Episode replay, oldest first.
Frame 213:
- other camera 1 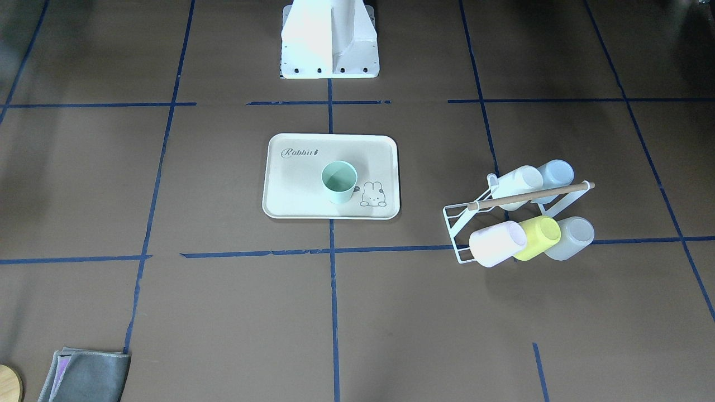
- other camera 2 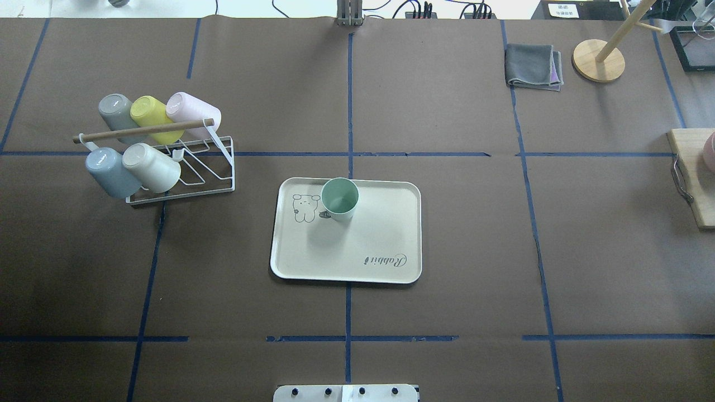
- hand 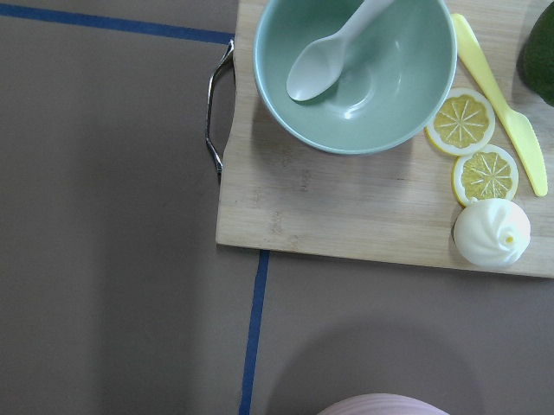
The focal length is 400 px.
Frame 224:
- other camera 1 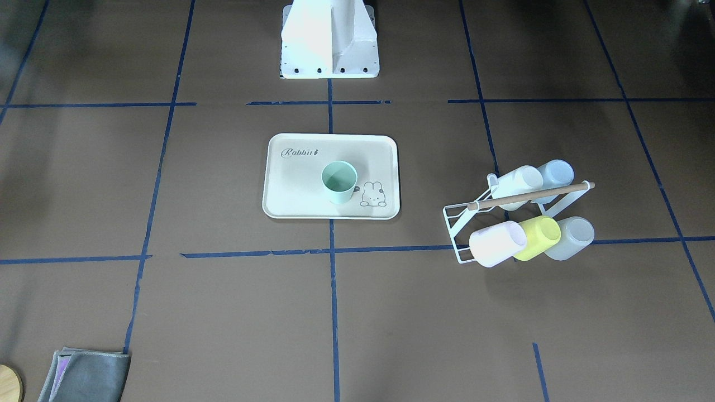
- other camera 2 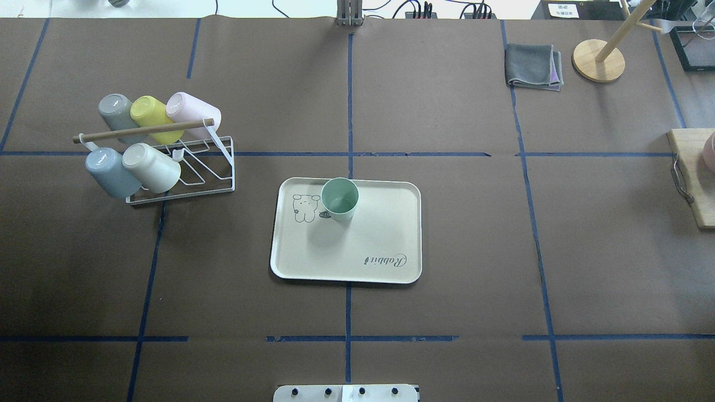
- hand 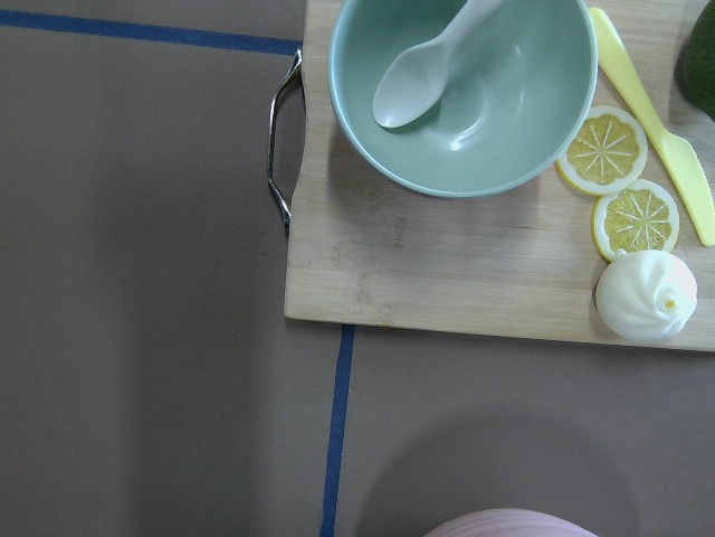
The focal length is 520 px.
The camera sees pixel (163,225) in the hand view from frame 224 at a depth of 34.3 cm.
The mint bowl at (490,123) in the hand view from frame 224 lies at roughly 31.1 cm from the camera.
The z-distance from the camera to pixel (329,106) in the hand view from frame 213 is 32.2 cm.
